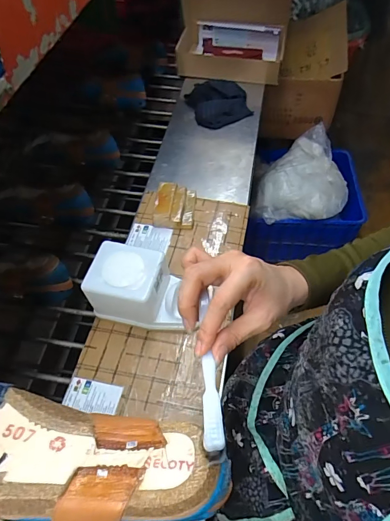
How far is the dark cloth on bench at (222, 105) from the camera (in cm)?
96.0
